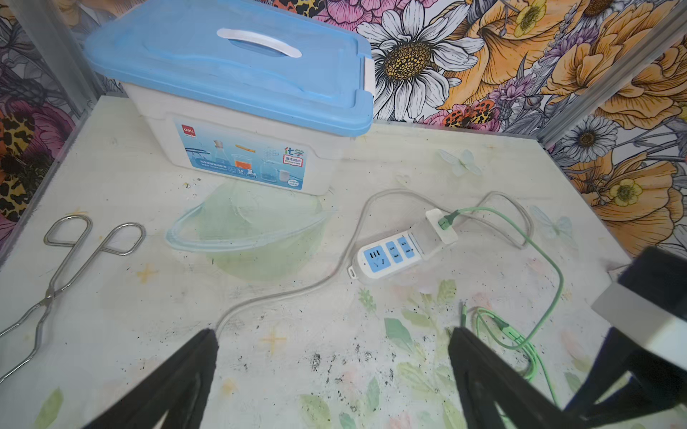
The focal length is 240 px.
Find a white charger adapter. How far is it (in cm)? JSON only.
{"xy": [383, 258], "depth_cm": 37.3}
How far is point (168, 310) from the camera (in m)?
0.299
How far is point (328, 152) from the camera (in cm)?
34.4
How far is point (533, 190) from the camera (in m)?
0.608
